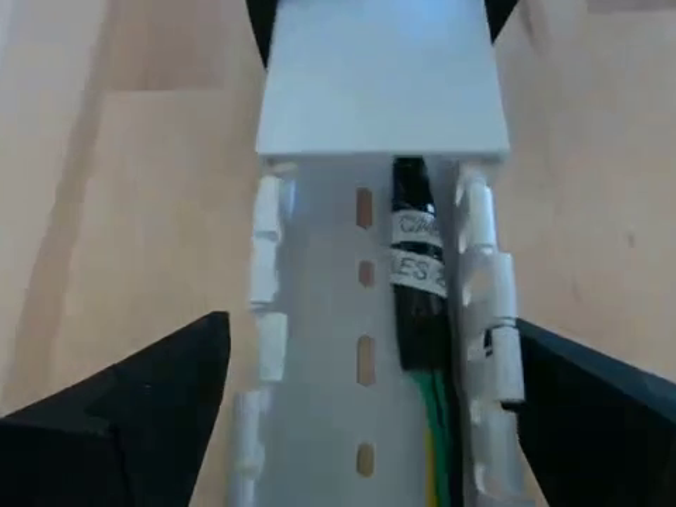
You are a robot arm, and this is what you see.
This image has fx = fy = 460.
What's the z-distance of the spot at pixel <148, 113> from the camera, in cm? A rough figure will do. 15 centimetres
Tell me the distance from the viewpoint to the spot at pixel <451, 151>. Report lengths in cm. A rough figure will do. 9 centimetres
From this vantage point, how far off is the spot at pixel <107, 355>, in cm? A rough figure will do. 12 centimetres
What is the distance between the camera and the spot at pixel <178, 342>, in cm? A rough figure will do. 8 centimetres
does the camera sit more than 30 centimetres from the spot at pixel <245, 189> no
Give the depth of the spot at pixel <527, 361> relative to the camera. Report lengths in cm. A rough figure will do. 9 centimetres
What depth does the camera see the spot at pixel <445, 142> at, in cm? A rough figure will do. 9 centimetres
